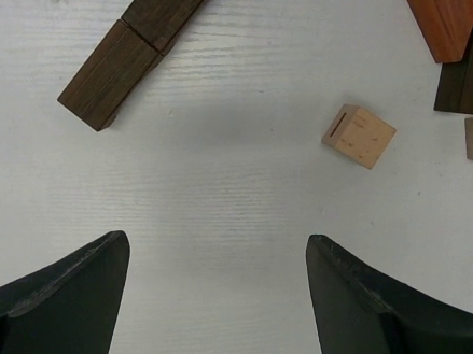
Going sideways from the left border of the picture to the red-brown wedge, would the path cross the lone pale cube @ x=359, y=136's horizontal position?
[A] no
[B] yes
[B]
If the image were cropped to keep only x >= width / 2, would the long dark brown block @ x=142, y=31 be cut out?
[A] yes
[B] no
[A]
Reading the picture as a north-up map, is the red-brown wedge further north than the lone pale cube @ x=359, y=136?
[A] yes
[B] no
[A]
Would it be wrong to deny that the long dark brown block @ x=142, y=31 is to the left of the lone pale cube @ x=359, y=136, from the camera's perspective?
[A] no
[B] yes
[B]
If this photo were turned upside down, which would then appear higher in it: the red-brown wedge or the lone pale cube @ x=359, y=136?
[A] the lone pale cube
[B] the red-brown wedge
[A]
